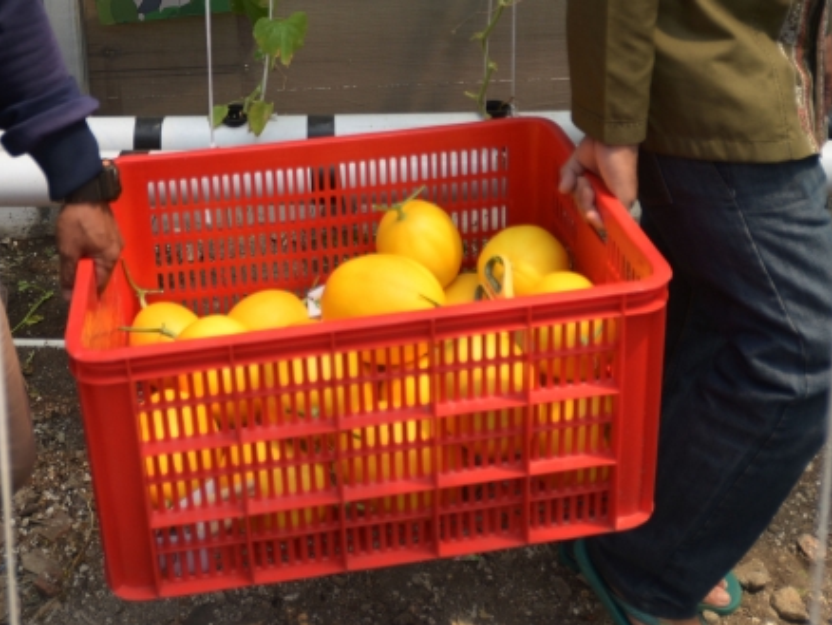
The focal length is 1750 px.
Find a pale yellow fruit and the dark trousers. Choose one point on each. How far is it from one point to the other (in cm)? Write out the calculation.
Pale yellow fruit: pixel (382, 295), depth ≈ 198.5 cm
Dark trousers: pixel (734, 365), depth ≈ 216.6 cm
Gap across the image ≈ 44.3 cm
Depth gap = 216.6 − 198.5 = 18.1 cm
Straight-line distance = √(gap across the image² + depth gap²) = √(44.3² + 18.1²) = 47.9 cm
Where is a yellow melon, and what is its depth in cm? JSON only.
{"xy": [525, 255], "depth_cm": 215.8}
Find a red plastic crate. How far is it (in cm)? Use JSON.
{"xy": [335, 426], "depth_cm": 183.2}
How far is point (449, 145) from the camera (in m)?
2.34
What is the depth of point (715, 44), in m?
2.01
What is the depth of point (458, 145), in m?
2.35
